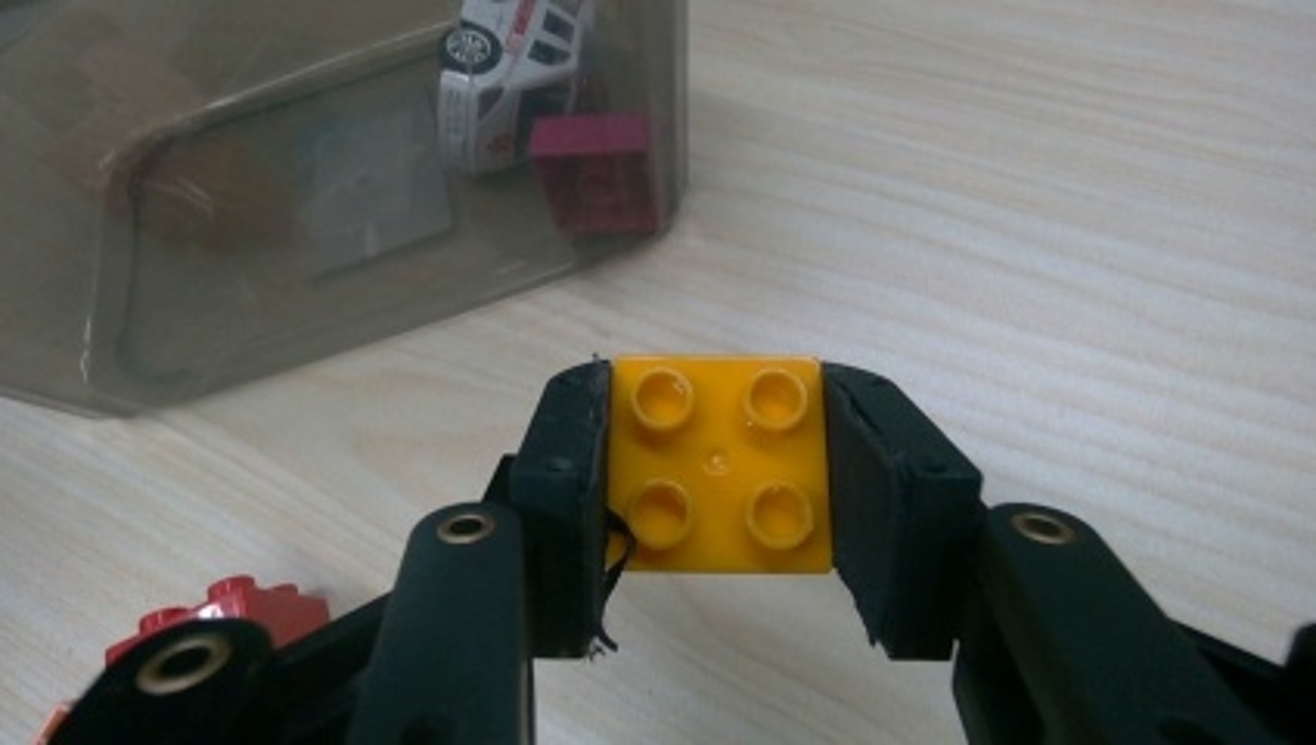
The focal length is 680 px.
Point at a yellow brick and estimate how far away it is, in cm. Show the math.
Pixel: (718, 501)
Endpoints: (720, 358), (720, 569)
Size in the image = 569 - 358 = 211 px
True size: about 3.1 cm
Depth = focal length * true size / size in the image = 680 * 3.1 / 211 = 10.0 cm
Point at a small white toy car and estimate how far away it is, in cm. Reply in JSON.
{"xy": [513, 45], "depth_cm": 18.7}
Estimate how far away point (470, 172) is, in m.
0.204
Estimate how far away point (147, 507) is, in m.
0.190
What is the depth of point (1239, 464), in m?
0.157
